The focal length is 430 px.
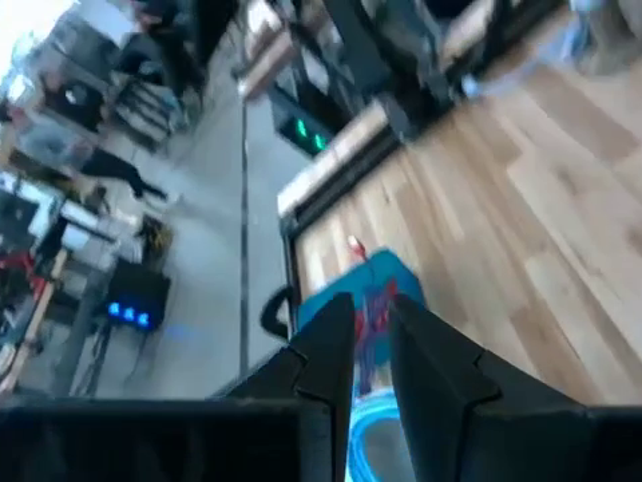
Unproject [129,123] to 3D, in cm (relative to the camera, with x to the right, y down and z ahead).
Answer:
(-233.2, -142.4, 533.9)

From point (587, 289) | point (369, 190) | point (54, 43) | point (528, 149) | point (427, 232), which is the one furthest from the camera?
point (54, 43)

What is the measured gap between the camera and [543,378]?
17.05 inches

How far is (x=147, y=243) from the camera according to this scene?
449.3 centimetres

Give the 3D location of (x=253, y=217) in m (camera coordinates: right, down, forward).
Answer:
(-0.511, -0.177, 3.318)

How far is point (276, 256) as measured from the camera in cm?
280.7

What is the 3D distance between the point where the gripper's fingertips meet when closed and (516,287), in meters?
0.449

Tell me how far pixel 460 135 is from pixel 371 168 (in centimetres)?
18.9

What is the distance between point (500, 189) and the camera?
0.580 meters

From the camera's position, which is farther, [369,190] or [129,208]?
[129,208]

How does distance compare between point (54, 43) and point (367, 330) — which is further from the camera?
point (54, 43)

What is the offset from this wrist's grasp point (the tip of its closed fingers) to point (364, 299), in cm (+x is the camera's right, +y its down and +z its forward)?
(4.4, 5.7, 46.8)

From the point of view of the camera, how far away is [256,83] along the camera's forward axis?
1756 mm

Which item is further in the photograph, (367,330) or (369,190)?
(369,190)

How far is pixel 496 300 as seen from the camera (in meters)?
0.513

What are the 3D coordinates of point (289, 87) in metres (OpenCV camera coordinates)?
(-0.136, -0.667, 1.896)

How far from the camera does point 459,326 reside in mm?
536

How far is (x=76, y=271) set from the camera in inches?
144.00

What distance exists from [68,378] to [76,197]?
219.1 centimetres

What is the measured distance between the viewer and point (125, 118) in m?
5.253

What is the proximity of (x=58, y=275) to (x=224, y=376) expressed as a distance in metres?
1.809

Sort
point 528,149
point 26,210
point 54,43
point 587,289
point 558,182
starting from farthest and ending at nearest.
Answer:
point 54,43 > point 26,210 > point 528,149 > point 558,182 > point 587,289

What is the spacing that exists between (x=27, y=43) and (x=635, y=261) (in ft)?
18.205

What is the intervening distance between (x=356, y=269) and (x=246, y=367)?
2031mm

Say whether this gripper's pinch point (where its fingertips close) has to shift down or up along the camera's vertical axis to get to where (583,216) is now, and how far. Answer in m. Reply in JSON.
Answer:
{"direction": "up", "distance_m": 0.048}

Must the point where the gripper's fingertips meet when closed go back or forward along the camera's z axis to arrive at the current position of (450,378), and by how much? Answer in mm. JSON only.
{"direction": "back", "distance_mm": 44}

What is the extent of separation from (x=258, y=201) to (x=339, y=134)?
1517mm
